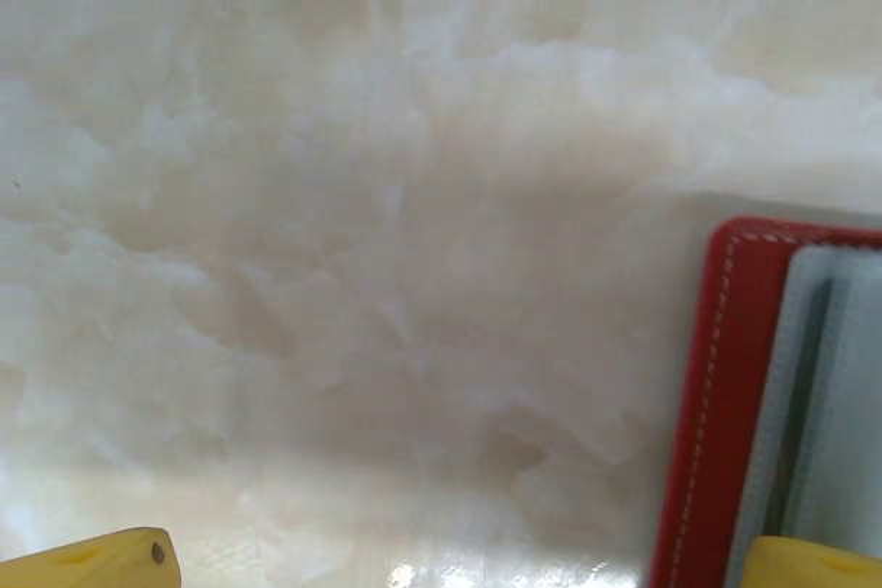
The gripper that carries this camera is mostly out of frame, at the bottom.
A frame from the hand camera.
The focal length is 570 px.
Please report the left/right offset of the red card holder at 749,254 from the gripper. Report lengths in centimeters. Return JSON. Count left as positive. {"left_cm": -5.0}
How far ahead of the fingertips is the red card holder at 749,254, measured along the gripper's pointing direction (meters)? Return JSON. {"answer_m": 0.026}
